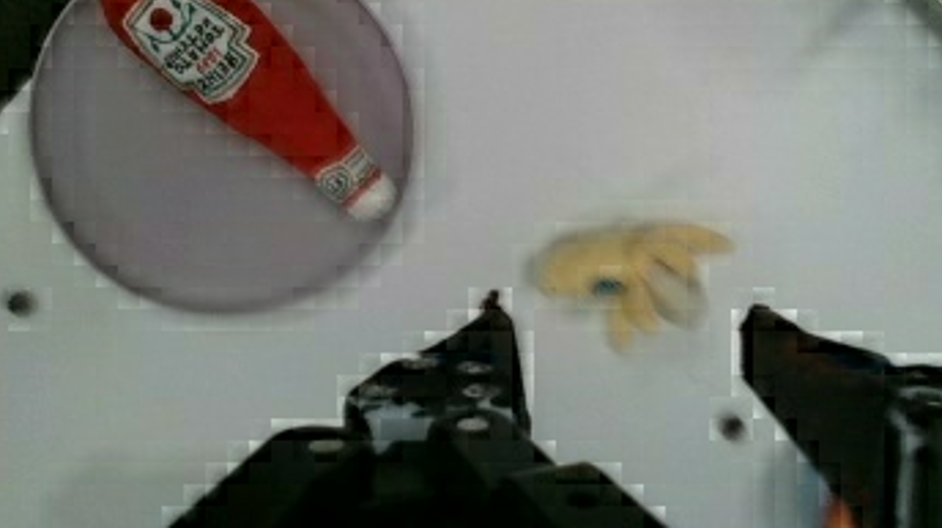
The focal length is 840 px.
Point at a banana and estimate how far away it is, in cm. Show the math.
Location: (631, 266)
Endpoints: (626, 221), (636, 338)
Size in the image = sqrt((636 - 626)**2 + (338 - 221)**2) = 117 px
True size ~ 7.7 cm
Depth = focal length * true size / size in the image = 840 * 7.7 / 117 = 55.3 cm
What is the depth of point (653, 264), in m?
0.551
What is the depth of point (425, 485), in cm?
10.3
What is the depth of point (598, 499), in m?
0.083
